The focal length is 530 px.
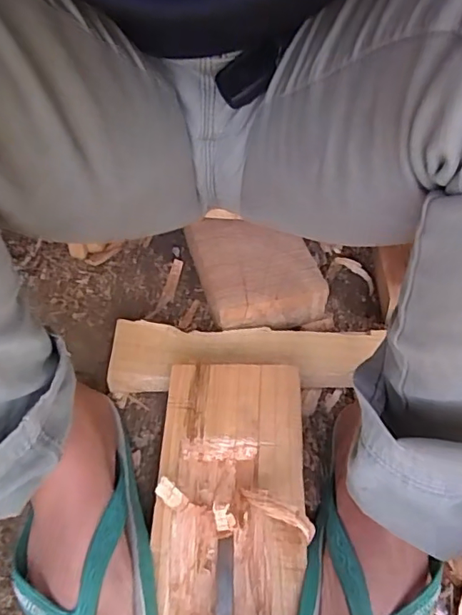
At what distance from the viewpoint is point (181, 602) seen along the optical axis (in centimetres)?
39.6

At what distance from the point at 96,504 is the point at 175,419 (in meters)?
0.09

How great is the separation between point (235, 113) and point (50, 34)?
0.16 metres

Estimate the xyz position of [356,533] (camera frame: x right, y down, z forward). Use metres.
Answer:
(0.092, 0.165, 0.389)

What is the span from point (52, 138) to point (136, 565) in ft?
0.98

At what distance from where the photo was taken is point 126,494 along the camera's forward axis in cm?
42.8

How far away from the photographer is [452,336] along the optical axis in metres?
0.21

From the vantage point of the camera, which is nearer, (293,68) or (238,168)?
(293,68)

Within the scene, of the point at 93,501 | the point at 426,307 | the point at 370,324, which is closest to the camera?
the point at 426,307

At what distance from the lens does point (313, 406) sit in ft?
1.74

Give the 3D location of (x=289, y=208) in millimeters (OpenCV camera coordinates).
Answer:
(40, -68, 358)

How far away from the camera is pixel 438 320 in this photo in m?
0.21

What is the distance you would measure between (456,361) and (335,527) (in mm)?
233

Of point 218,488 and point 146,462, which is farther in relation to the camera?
point 146,462

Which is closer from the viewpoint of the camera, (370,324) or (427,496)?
(427,496)

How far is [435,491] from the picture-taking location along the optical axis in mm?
290

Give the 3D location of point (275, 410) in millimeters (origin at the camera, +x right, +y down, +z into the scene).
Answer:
(39, 90, 465)

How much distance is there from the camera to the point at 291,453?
44.5cm

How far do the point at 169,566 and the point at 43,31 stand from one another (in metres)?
0.36

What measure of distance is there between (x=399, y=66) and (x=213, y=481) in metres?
0.37

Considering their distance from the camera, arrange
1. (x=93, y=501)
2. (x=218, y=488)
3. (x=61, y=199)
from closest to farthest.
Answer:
(x=61, y=199)
(x=93, y=501)
(x=218, y=488)

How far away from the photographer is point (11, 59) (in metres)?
0.20

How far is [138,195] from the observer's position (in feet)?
1.17
